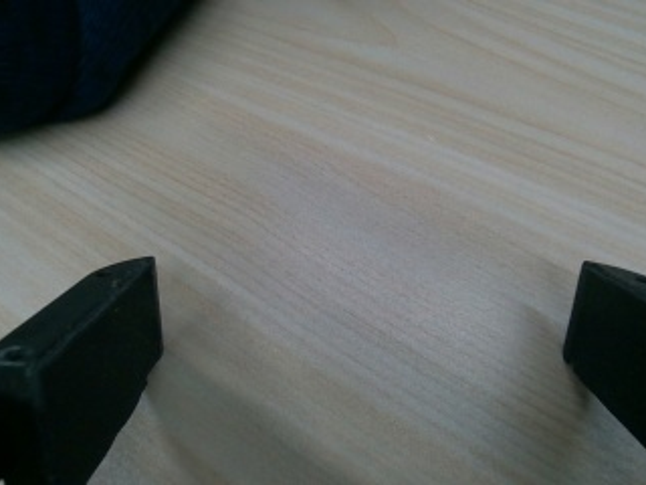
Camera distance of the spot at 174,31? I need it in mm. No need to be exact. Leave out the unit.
149
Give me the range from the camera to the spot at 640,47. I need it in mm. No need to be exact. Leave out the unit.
145
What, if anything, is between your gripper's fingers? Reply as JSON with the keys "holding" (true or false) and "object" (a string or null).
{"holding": false, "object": null}
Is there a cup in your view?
No, there's no cup.
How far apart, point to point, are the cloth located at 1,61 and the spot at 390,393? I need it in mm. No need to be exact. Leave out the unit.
123
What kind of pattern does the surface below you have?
Streaky wood grain
